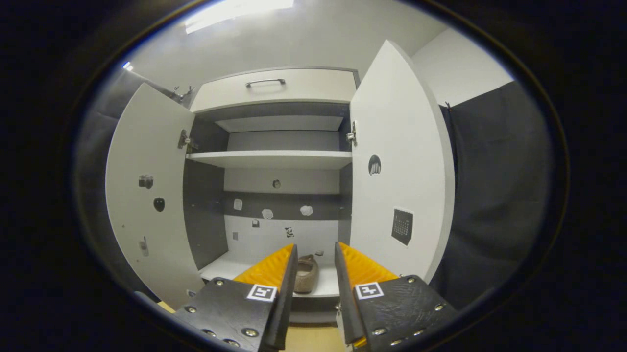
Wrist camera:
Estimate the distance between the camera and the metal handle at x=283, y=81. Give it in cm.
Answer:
roughly 33.8 cm
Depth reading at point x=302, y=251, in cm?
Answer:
roughly 59.8 cm
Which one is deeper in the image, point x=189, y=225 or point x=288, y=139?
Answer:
point x=288, y=139
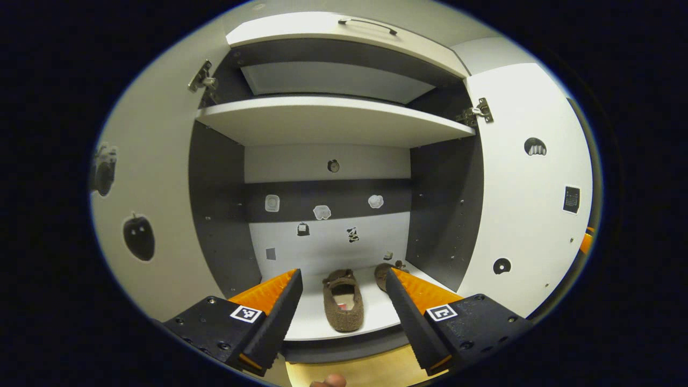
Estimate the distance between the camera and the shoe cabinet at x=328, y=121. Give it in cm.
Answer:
roughly 26.6 cm
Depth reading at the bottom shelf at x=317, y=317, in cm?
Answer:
roughly 29.4 cm
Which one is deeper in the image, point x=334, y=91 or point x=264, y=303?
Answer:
point x=334, y=91
